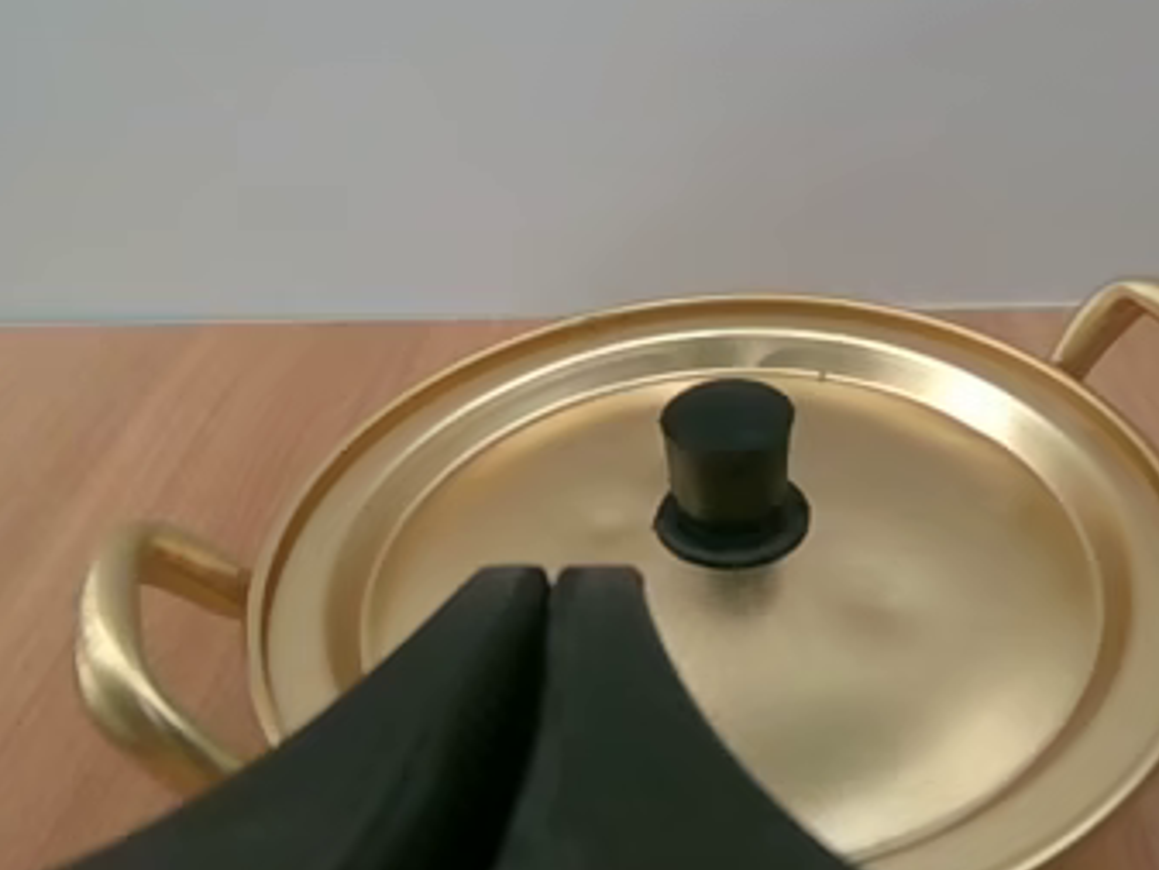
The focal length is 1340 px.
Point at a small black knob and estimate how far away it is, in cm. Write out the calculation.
Position in the image: (734, 510)
Opposite edges: (732, 379), (732, 565)
Apparent size = 565 - 379 = 186 px
True size ≈ 3.2 cm
Distance = focal length · true size / apparent size = 1340 · 3.2 / 186 = 23.1 cm
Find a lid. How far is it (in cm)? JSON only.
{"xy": [926, 575], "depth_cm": 22.1}
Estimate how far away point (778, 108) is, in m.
0.42
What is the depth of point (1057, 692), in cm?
19.7
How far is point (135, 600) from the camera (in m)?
0.21
